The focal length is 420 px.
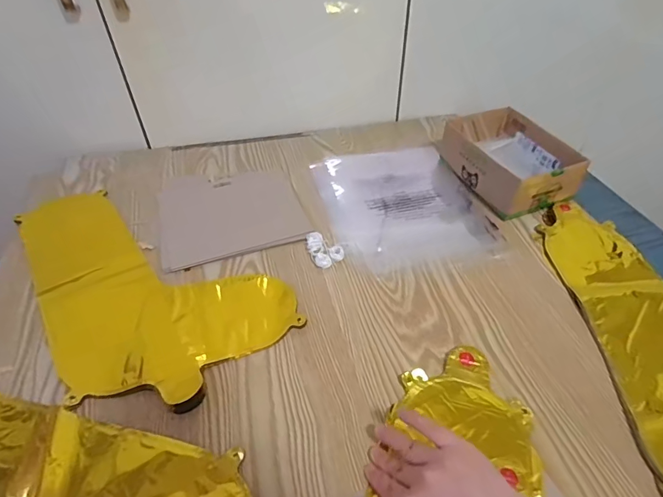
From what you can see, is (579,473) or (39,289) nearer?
(579,473)

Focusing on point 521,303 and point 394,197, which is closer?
point 521,303

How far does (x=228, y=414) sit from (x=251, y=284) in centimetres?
16.1

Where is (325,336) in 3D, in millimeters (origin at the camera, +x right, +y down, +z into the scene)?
(-6, 97, 465)

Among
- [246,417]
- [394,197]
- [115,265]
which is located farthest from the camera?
[394,197]

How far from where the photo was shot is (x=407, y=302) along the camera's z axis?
49.9 cm

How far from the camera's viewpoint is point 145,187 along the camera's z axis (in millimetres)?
660

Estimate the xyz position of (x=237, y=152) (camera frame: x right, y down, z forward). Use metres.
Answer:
(-0.167, -0.170, 0.744)

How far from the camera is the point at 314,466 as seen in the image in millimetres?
370

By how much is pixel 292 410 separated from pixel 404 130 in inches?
22.73

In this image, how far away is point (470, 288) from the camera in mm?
515

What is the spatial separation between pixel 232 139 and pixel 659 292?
675 millimetres

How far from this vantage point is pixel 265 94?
73.7 centimetres

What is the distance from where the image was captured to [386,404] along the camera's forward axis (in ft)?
1.334

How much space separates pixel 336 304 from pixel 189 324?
0.553 feet

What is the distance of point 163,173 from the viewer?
27.44 inches

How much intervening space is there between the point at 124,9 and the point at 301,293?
47.8 cm

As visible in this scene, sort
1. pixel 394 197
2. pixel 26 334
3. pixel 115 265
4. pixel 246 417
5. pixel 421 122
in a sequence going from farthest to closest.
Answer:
pixel 421 122
pixel 394 197
pixel 115 265
pixel 26 334
pixel 246 417

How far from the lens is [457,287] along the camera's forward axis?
1.693 ft

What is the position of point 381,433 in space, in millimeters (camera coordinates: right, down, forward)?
(43, 160, 364)

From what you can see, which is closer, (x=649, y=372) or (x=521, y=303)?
(x=649, y=372)

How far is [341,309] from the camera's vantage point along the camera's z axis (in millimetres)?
494

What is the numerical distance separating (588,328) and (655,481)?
0.156 meters
